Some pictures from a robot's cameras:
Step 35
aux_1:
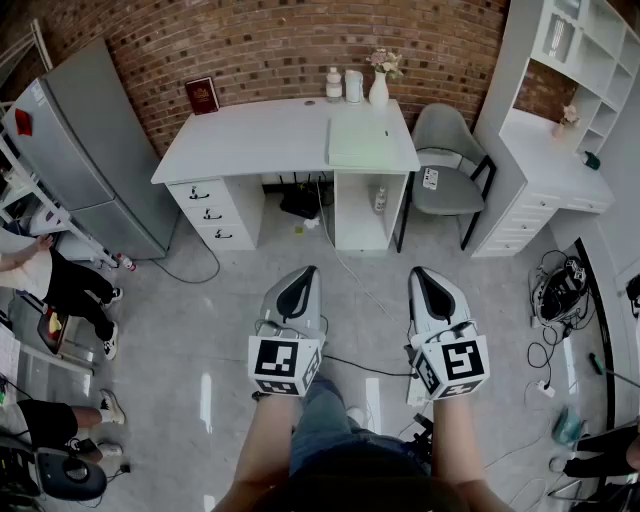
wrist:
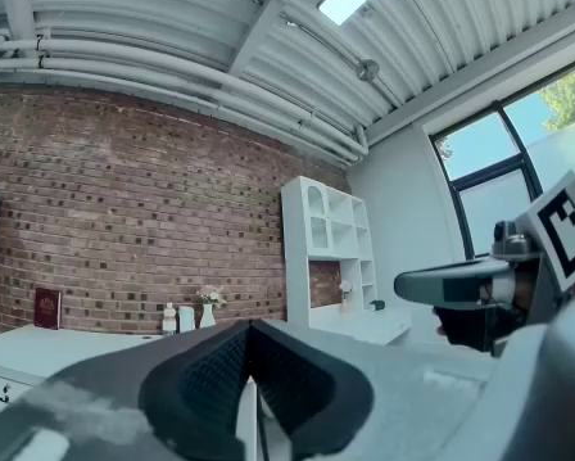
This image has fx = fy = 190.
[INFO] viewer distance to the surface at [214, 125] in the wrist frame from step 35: 1.51 meters
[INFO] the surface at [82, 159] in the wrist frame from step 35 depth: 0.78 meters
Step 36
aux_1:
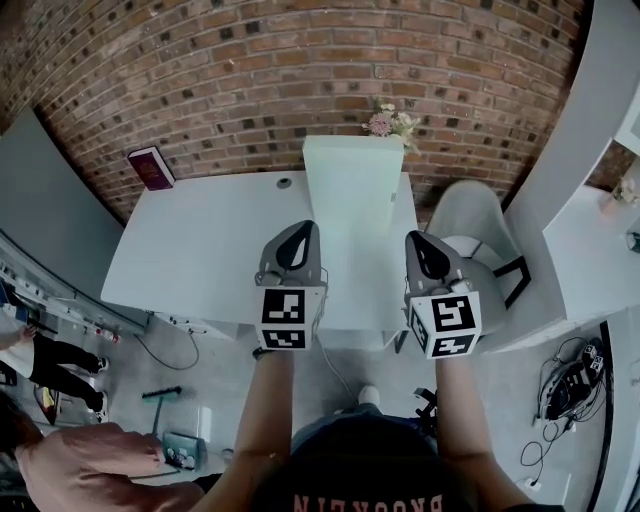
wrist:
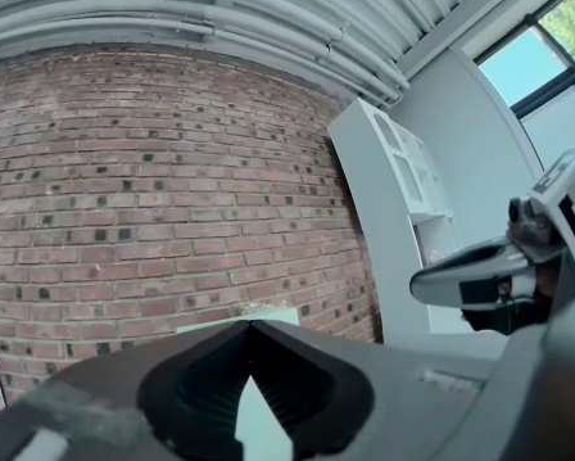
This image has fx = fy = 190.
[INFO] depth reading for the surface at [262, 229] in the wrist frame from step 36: 0.74 meters
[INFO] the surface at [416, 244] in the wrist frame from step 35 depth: 1.82 meters
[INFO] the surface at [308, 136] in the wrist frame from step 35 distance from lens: 1.89 meters
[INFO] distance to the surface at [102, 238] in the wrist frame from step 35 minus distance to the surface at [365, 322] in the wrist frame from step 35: -0.63 meters
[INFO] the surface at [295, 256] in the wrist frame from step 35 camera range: 1.48 meters
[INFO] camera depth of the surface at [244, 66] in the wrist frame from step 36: 1.00 meters
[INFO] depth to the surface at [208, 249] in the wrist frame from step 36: 0.61 meters
